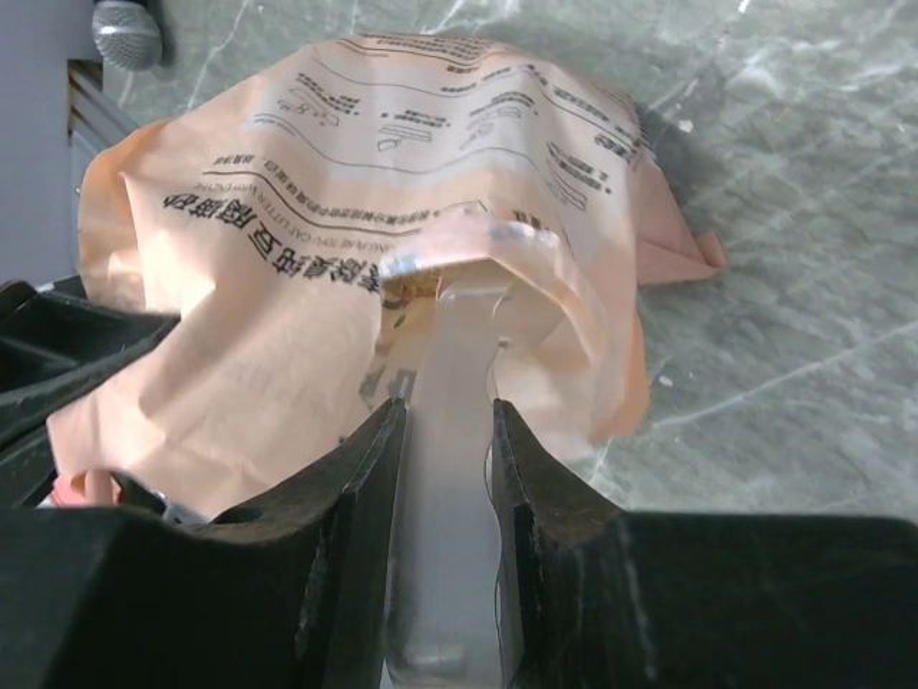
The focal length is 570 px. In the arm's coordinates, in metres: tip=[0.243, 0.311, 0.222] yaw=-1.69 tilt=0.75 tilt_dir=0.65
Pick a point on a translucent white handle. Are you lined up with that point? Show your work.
Translucent white handle: pixel (456, 361)
Going straight down, the gripper lands at: (656, 269)
Offset right in the image ~ 0.001 m
Offset up in the image ~ 0.014 m, ignoring height (the point only appears below the landing spot because of the viewpoint)
Image right, in the arm's axes = (cos(yaw), sin(yaw)) = (cos(-1.69), sin(-1.69)) = (-0.119, -0.993)
Image up, in the arm's axes = (-sin(yaw), cos(yaw)) = (0.993, -0.119)
Move = offset right * image right + offset up * image up = 0.001 * (-0.119, -0.993) + 0.014 * (0.993, -0.119) = (0.014, -0.003) m
Target = tip + move = (0.243, 0.311) + (0.014, -0.003) = (0.257, 0.308) m
Distance to move = sqrt(0.014**2 + (-0.003)**2) = 0.014 m
Lined up (within 0.02 m)? 0.014 < 0.02, so yes
